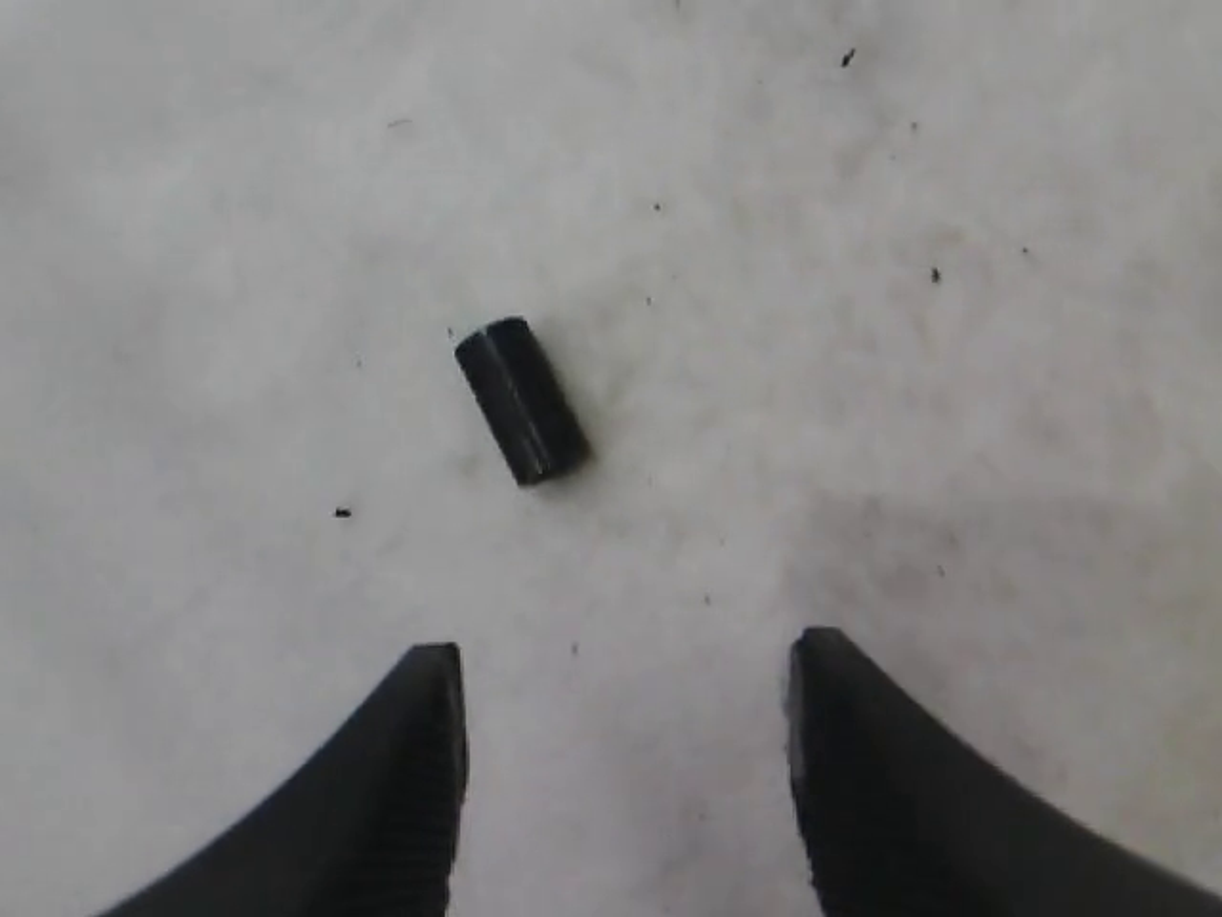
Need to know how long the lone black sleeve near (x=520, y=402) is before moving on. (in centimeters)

4.0 cm

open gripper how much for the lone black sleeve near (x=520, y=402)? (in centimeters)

1.9 cm

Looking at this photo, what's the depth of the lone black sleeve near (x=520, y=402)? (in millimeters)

219 mm

